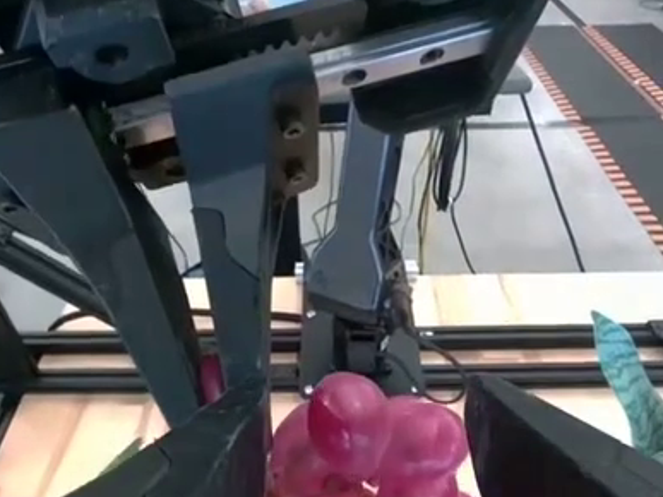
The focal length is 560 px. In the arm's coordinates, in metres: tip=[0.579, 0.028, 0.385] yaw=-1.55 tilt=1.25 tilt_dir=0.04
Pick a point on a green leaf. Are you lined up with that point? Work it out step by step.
Green leaf: at (658, 425)
Going straight down, the gripper lands at: (369, 445)
Offset right in the picture: about 0.202 m
Offset up in the picture: about 0.158 m
Picture right, in the arm's axes = (cos(yaw), sin(yaw)) = (cos(-1.55), sin(-1.55)) = (0.021, -1.000)
Picture up, in the arm's axes = (-sin(yaw), cos(yaw)) = (1.000, 0.021)
Move = offset right * picture right + offset up * picture up = 0.202 * (0.021, -1.000) + 0.158 * (1.000, 0.021) = (0.162, -0.199) m
Target = tip + move = (0.579, 0.028) + (0.162, -0.199) = (0.741, -0.171) m
Length of the move = sqrt(0.162^2 + (-0.199)^2) = 0.257 m
Lined up (within 0.02 m)? 0.257 >= 0.02, so no
